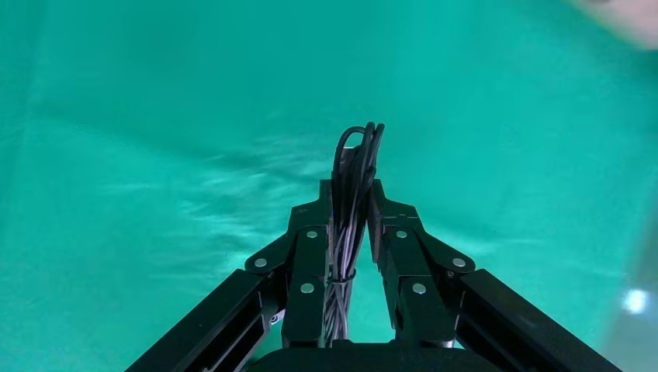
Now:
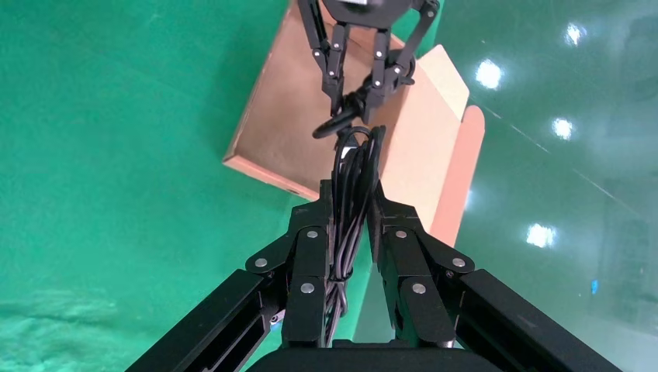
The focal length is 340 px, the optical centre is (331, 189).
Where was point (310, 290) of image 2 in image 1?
on the gripper
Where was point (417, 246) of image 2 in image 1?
on the gripper
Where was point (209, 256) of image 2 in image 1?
[461, 96]
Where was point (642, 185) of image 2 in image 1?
out of view
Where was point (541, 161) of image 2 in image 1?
out of view
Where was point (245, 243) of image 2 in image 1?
[507, 80]
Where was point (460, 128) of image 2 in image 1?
out of view
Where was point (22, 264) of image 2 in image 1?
[236, 86]
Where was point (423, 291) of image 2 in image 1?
on the gripper
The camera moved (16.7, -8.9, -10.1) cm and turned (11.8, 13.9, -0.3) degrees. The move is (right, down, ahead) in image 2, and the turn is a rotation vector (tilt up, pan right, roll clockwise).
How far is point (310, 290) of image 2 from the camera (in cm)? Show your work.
In image 1: it moves with the camera, so can't triangulate
Estimated depth ≈ 8.6 cm
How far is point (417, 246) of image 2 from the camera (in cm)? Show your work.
In image 1: it moves with the camera, so can't triangulate
Estimated depth ≈ 10.5 cm
